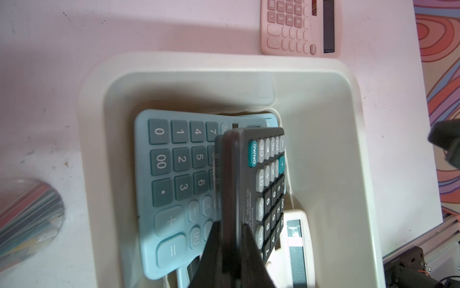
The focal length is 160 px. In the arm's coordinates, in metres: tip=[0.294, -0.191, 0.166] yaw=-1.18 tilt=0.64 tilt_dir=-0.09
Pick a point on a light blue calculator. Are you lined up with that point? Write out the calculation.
Light blue calculator: pixel (174, 174)
Spot straight below the gripper: (211, 206)
Gap right in the picture ≈ -0.032 m
Gap up in the picture ≈ 0.029 m
Picture right, in the arm's axes = (cos(yaw), sin(yaw)) = (cos(-1.18), sin(-1.18)) = (0.381, -0.925)
Picture up, in the arm's axes = (-sin(yaw), cos(yaw)) = (0.925, 0.381)
Move = gap right × picture right + gap up × picture up = -0.032 × (0.381, -0.925) + 0.029 × (0.925, 0.381) = (0.015, 0.041) m
New position = tip + move = (0.294, -0.191) + (0.015, 0.041) = (0.309, -0.150) m
Length of the move = √(0.015² + 0.041²) = 0.044 m
Lined up (within 0.02 m)? 0.044 ≥ 0.02, so no
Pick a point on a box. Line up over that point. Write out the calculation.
Box: pixel (224, 65)
Spot straight below the gripper: (211, 206)
Gap right in the picture ≈ -0.003 m
Gap up in the picture ≈ 0.098 m
Picture right, in the arm's axes = (cos(yaw), sin(yaw)) = (cos(-1.18), sin(-1.18)) = (0.381, -0.925)
Picture up, in the arm's axes = (-sin(yaw), cos(yaw)) = (0.925, 0.381)
Move = gap right × picture right + gap up × picture up = -0.003 × (0.381, -0.925) + 0.098 × (0.925, 0.381) = (0.090, 0.040) m
New position = tip + move = (0.294, -0.191) + (0.090, 0.040) = (0.384, -0.151) m
Length of the move = √(0.090² + 0.040²) = 0.098 m
Lined up already (within 0.02 m)? 0.098 ≥ 0.02, so no
